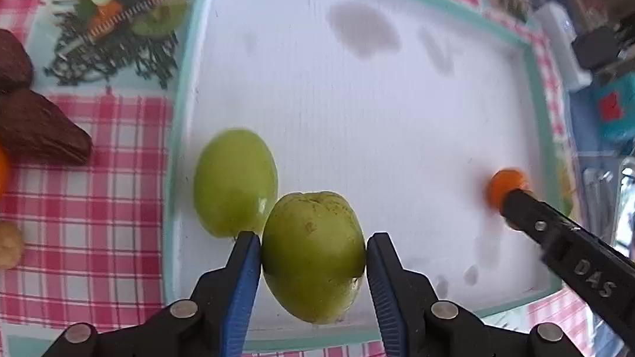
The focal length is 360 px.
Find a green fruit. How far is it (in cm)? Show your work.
Position in the image: (236, 171)
Edge pixels: (194, 183), (276, 183)
Apparent size = 276 − 194 = 82 px
Real size ≈ 3.6 cm
Distance = focal length × real size ÷ apparent size = 360 × 3.6 ÷ 82 = 15.8 cm
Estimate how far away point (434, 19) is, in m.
0.26
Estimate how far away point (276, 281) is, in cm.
11.1
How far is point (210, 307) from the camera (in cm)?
7.6
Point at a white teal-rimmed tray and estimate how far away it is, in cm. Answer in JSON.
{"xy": [383, 94], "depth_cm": 22.9}
